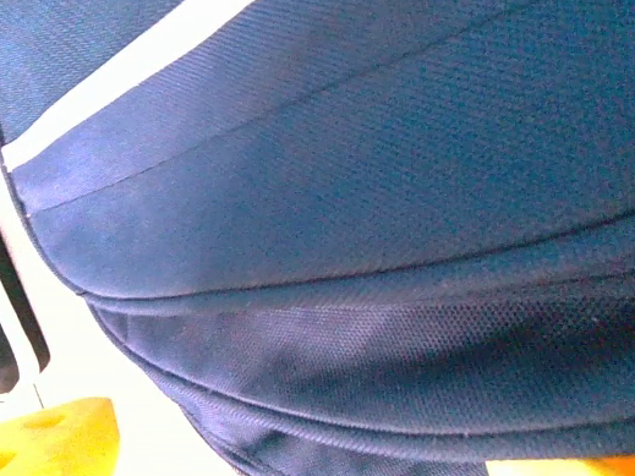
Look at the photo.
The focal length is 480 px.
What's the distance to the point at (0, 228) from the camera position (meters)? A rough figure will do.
The camera is 0.44 meters from the point at (0, 228).
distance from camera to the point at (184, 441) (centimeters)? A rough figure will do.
Looks like 30 centimeters.
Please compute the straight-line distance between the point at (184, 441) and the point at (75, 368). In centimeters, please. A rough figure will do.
About 15 centimeters.
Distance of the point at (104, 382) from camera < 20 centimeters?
no
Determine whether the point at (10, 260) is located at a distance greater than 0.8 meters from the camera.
no
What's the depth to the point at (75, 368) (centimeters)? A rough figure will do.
About 39 centimeters.
